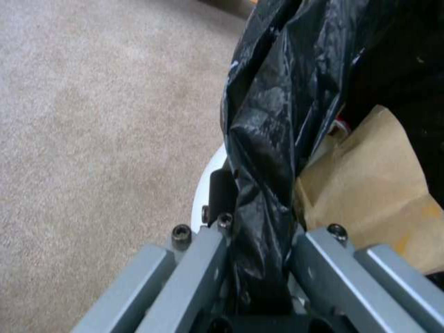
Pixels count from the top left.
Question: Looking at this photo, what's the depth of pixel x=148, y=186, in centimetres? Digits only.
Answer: 53.3

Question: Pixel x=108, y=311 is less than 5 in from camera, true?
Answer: yes

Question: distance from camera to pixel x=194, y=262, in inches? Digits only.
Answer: 3.3

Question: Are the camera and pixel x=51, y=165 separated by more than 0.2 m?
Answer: yes

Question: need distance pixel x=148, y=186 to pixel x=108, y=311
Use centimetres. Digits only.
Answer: 48.4

